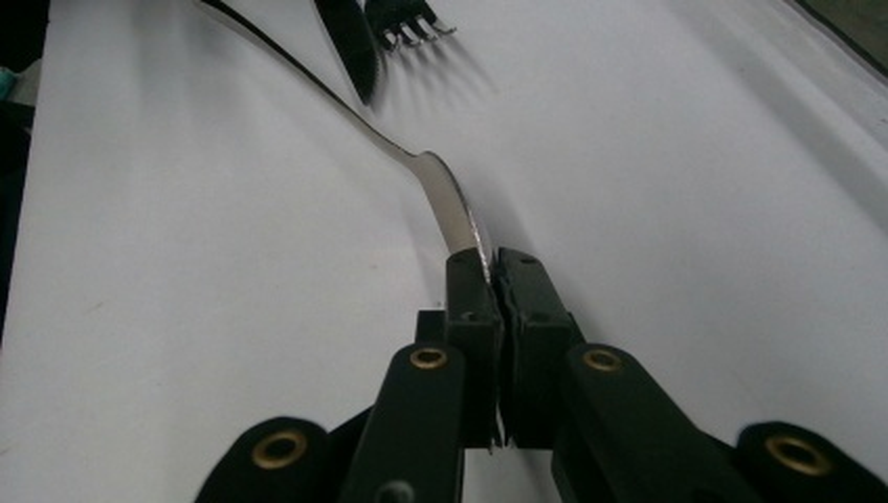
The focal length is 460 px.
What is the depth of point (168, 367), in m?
0.126
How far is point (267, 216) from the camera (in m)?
0.143
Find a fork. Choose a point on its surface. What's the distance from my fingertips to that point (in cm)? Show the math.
Where the fingertips would meet: pixel (479, 278), depth ≈ 11.2 cm
Fork: pixel (405, 22), depth ≈ 16.8 cm
Forward = object depth − fingertip depth = 16.8 − 11.2 = 5.6 cm
Right of the fingertips ≈ -2.3 cm
Down from the fingertips ≈ -9.2 cm
Total distance = √(forward² + right² + down²) = √(5.6² + (-2.3)² + (-9.2)²) = 11.0 cm
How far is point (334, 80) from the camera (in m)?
0.164
